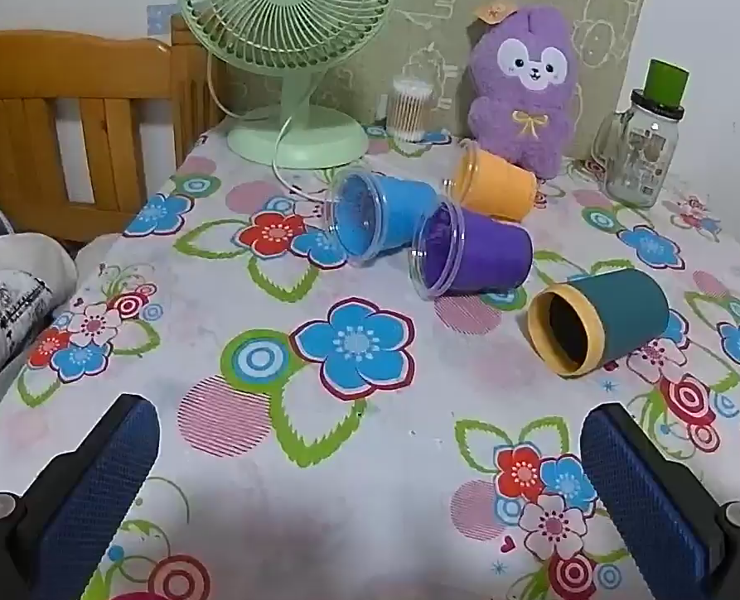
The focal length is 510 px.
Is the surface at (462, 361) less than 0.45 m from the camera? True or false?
true

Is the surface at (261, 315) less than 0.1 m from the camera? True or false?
false

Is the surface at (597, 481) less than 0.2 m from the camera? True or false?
true

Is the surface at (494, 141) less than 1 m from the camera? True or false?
true

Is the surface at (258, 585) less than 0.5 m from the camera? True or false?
true

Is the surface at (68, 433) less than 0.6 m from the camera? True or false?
true

